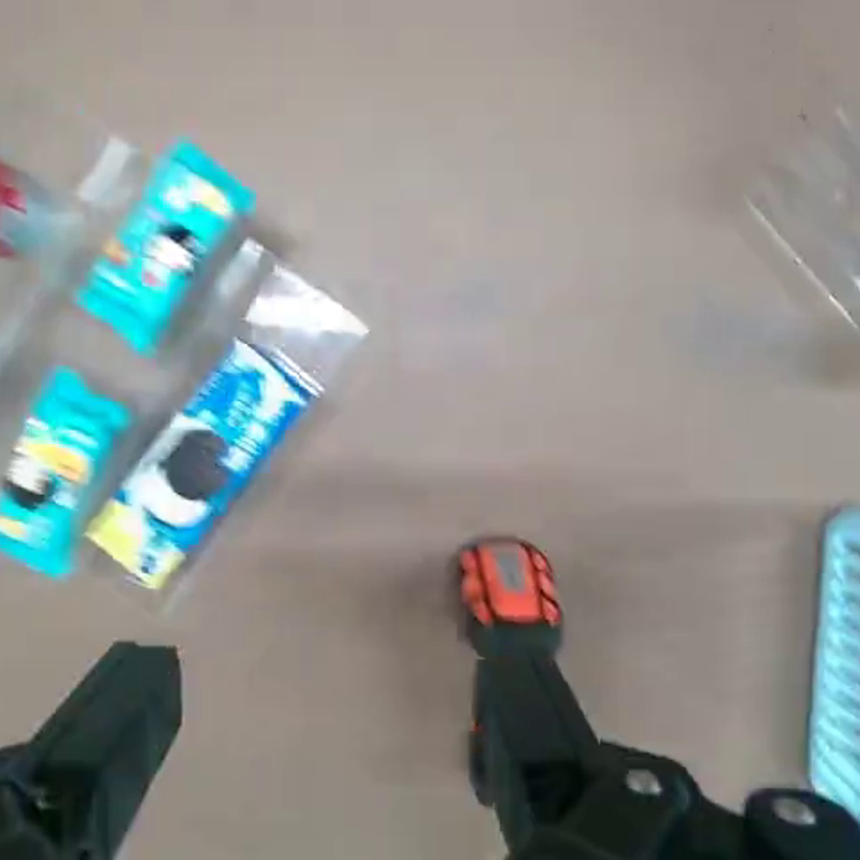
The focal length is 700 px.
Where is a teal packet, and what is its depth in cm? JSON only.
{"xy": [74, 425], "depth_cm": 43.2}
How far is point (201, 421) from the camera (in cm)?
47.5
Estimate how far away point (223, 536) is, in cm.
56.9
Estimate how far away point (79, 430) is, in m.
0.43
